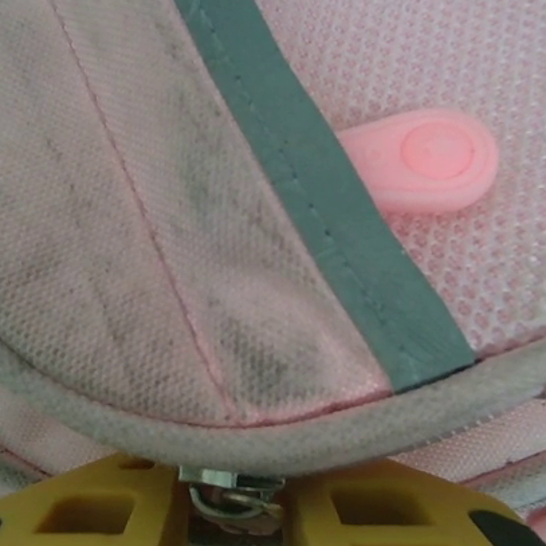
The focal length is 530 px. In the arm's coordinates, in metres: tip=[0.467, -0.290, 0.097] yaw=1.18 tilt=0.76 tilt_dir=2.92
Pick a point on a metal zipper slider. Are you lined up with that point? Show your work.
Metal zipper slider: pixel (231, 498)
Going straight down, the gripper lands at: (229, 454)
Gap right in the image ≈ 0.004 m
Gap up in the image ≈ -0.004 m
Image right, in the arm's axes = (cos(yaw), sin(yaw)) = (cos(1.18), sin(1.18)) = (0.381, 0.925)
Image up, in the arm's axes = (-sin(yaw), cos(yaw)) = (-0.925, 0.381)
Move = gap right × image right + gap up × image up = 0.004 × (0.381, 0.925) + (-0.004) × (-0.925, 0.381) = (0.005, 0.002) m
New position = tip + move = (0.467, -0.290) + (0.005, 0.002) = (0.472, -0.288) m
Distance to move = √(0.005² + 0.002²) = 0.005 m
Lined up (within 0.02 m)? 0.005 < 0.02, so yes
